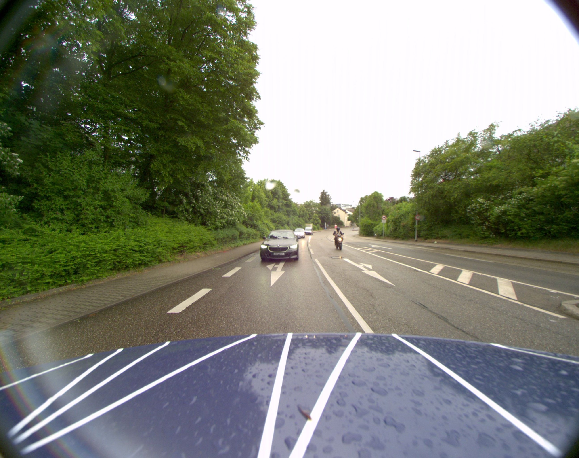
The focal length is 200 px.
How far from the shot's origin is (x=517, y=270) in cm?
804

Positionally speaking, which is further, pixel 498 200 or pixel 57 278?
pixel 498 200

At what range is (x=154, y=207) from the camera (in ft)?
35.6

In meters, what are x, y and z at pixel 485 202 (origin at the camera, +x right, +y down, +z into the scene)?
(14.55, -2.10, 15.17)

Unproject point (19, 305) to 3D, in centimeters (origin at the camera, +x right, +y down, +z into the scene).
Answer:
(-564, 153, 423)

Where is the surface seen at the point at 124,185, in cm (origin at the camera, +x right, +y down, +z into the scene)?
(-566, -156, 692)

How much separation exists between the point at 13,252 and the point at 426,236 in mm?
27209

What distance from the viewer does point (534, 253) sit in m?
12.0

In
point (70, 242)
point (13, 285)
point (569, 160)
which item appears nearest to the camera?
point (13, 285)

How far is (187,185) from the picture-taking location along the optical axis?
10629 mm

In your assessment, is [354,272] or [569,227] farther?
[569,227]

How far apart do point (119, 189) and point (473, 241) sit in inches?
889

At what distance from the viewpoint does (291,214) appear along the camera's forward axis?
60.5 m

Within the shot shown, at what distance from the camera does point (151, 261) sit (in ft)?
24.0

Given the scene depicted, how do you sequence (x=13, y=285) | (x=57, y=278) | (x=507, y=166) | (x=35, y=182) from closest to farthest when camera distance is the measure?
(x=13, y=285), (x=57, y=278), (x=35, y=182), (x=507, y=166)

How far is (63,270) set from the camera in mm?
4906

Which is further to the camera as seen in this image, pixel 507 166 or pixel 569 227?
pixel 507 166

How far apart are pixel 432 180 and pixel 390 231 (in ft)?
41.3

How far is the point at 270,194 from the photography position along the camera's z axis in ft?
153

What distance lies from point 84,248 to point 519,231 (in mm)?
21328

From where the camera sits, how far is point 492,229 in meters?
15.2

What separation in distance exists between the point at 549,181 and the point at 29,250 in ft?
69.0

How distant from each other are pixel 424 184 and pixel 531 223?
8828 mm
